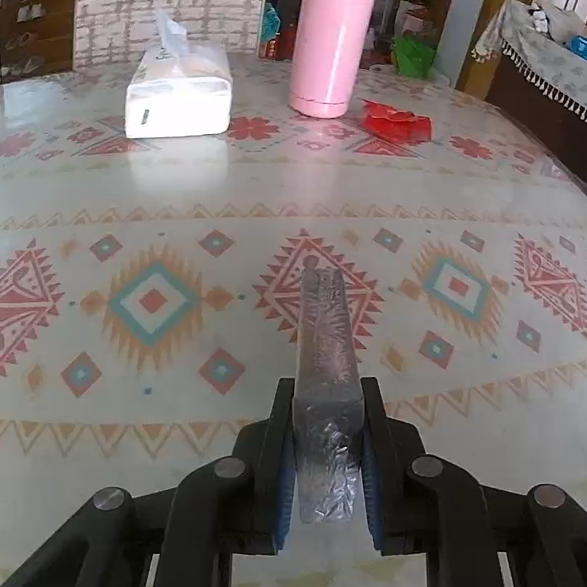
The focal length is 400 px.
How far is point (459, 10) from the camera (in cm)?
228.7
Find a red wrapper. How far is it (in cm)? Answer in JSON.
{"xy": [396, 121], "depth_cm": 38.0}
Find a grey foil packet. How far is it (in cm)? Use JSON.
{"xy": [324, 335], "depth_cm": 12.5}
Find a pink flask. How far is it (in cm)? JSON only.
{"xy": [331, 44], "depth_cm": 33.0}
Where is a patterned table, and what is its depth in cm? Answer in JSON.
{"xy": [6, 193], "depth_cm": 23.9}
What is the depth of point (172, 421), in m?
0.160
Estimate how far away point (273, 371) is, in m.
0.188
